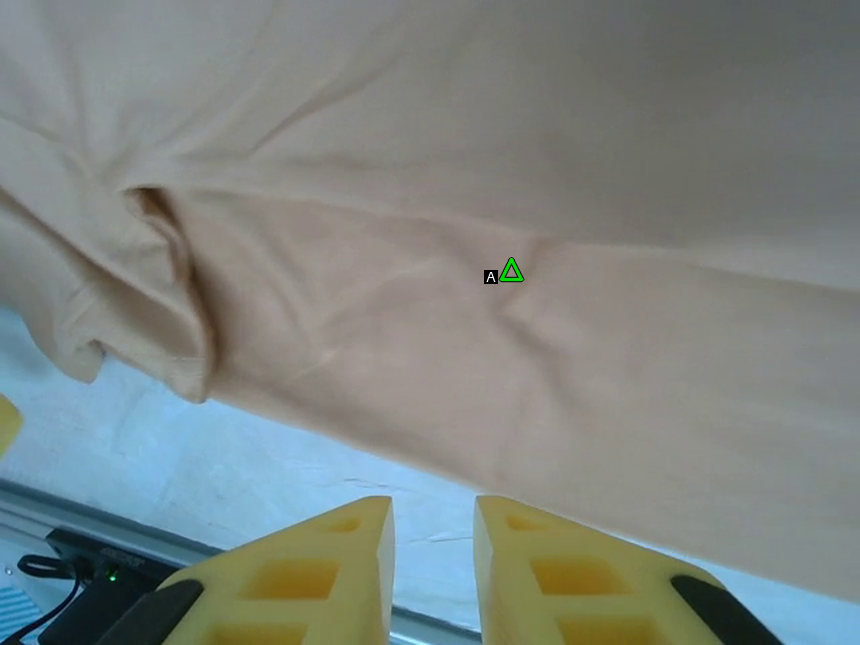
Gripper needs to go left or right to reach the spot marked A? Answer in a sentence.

Aligning the TCP with the spot marked A requires a shift to the right.

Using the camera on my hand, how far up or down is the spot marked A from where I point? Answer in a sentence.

Relative to where the jaws point in the wrist view, the spot marked A is 2.1 cm up.

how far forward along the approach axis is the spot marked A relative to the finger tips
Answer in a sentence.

The axial distance from the jaws to the spot marked A is 7.1 cm.

